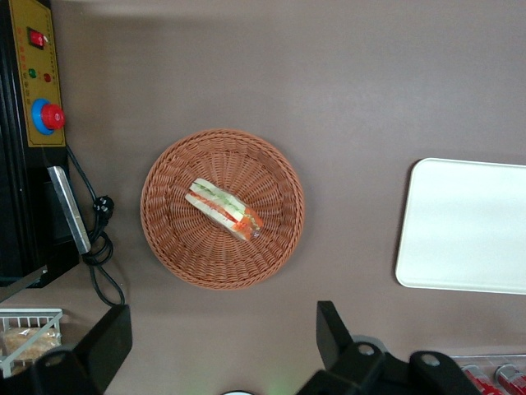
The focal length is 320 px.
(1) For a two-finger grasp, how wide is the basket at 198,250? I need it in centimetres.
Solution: My estimate is 29.4cm.
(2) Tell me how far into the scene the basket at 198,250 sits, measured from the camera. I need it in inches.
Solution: About 24.3in.
